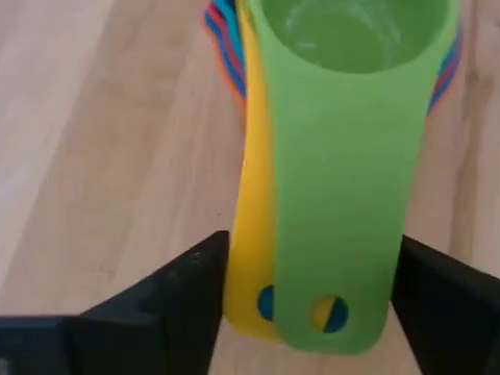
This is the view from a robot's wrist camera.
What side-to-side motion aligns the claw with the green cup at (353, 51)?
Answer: Right 0.016 m
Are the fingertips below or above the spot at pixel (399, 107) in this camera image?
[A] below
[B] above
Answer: [A] below
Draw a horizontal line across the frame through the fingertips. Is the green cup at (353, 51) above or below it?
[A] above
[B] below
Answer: [A] above
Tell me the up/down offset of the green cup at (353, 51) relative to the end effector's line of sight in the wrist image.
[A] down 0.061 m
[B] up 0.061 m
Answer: [B] up 0.061 m
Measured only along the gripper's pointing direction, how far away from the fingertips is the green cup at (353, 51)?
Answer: 0.023 m
